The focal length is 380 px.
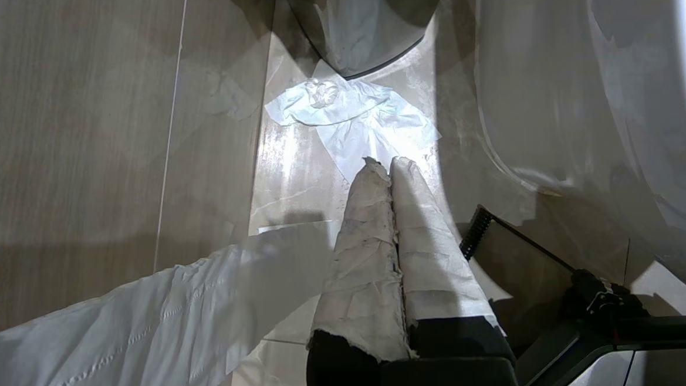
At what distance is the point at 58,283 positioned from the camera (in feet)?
0.80

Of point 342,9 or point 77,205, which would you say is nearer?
point 77,205

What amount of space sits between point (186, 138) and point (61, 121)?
15.2 centimetres

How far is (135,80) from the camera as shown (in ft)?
0.95

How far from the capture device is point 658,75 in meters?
0.21

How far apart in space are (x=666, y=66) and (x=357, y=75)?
0.45m

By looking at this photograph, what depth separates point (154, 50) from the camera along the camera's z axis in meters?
0.31

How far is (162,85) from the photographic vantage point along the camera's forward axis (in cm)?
32.4

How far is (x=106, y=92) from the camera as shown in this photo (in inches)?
10.22

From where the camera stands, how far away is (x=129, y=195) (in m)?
0.30

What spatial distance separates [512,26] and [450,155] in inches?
8.03

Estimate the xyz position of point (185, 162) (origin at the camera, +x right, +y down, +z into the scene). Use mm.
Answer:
(-157, -31, 384)

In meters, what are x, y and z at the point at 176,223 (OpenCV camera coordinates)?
(-0.166, 0.031, 0.385)

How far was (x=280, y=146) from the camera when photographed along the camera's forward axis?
0.62 metres

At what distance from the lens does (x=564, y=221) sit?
62.5 cm

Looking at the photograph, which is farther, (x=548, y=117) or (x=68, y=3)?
(x=548, y=117)

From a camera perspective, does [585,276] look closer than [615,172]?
No

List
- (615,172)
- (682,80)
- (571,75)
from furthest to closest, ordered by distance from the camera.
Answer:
(571,75)
(615,172)
(682,80)

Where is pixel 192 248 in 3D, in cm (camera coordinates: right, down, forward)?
(-16.7, 6.1, 42.6)

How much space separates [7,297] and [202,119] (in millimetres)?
240

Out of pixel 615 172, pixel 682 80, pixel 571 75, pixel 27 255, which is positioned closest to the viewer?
pixel 682 80

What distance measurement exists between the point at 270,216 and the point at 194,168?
0.737 feet

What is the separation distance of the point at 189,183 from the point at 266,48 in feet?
1.02
